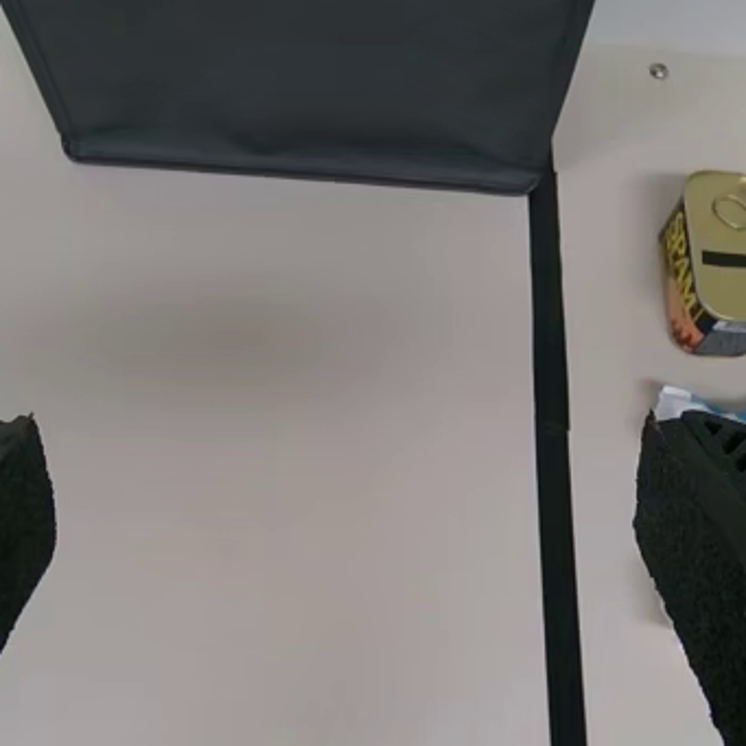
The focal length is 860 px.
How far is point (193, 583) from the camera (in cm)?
42.5
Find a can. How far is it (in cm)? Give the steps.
Location: (723, 237)
Edges: (717, 172), (736, 355)
Span in pixels = sqrt((736 - 717)^2 + (355 - 172)^2) = 184 px
True span ≈ 10.9 cm
Depth = focal length * true span / span in pixels = 860 * 10.9 / 184 = 50.9 cm
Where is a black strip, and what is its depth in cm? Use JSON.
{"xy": [548, 298], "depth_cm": 50.7}
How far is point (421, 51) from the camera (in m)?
0.446
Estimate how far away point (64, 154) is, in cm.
52.6
